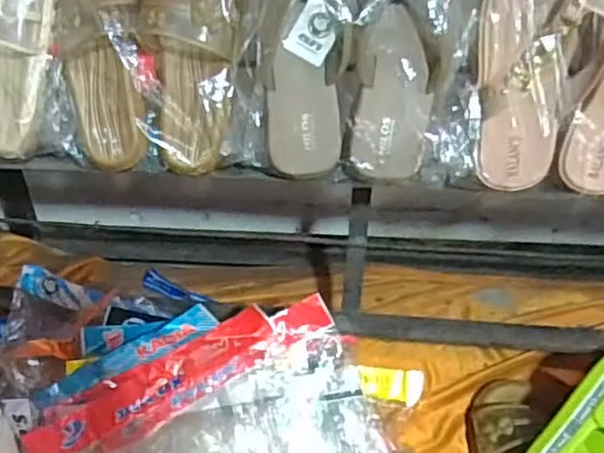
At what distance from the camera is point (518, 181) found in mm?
688

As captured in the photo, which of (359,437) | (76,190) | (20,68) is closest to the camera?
(20,68)

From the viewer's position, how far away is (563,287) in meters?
1.057

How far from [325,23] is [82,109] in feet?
0.822

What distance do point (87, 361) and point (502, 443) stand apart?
50.1cm

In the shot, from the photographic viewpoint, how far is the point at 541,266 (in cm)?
109.0

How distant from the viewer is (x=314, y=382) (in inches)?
30.20

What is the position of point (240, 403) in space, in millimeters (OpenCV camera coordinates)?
(-74, 205, 760)

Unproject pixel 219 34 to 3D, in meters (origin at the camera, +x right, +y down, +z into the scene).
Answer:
(-0.081, -0.178, 0.625)

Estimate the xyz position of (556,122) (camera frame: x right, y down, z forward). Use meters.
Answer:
(0.221, -0.092, 0.670)

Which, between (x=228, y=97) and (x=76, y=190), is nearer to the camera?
(x=228, y=97)

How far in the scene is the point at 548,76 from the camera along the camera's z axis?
65.1cm

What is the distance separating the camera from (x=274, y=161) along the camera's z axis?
668 millimetres

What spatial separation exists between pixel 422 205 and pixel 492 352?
28.8cm

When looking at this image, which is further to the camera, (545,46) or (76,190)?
(76,190)

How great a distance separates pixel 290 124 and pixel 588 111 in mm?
262

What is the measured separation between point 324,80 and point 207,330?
0.990 ft

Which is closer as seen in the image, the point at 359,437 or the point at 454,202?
the point at 359,437

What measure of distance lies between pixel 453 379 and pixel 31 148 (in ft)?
2.080

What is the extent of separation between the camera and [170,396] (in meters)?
0.738

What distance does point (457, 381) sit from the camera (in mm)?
946

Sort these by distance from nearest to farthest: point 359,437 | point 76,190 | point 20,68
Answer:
point 20,68 < point 359,437 < point 76,190

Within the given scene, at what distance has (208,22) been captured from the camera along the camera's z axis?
0.614 metres
